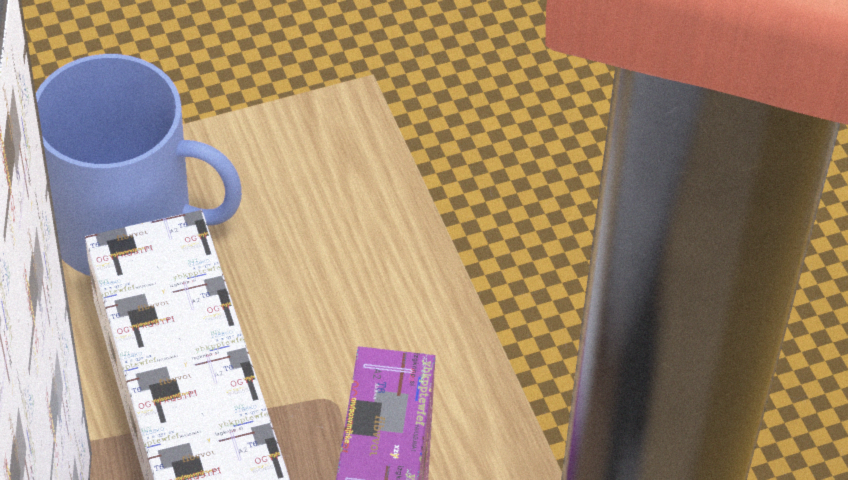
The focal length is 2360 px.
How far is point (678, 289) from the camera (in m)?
0.789
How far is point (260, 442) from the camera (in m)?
1.279
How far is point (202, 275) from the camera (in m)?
1.345
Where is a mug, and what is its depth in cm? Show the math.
Location: (118, 129)
Edge pixels: (86, 57), (151, 220)
Span in pixels = sqrt((151 - 86)**2 + (220 - 57)**2) = 175 px
Actual span ~ 10.4 cm
Depth = focal length * actual span / span in pixels = 2360 * 10.4 / 175 = 140.3 cm
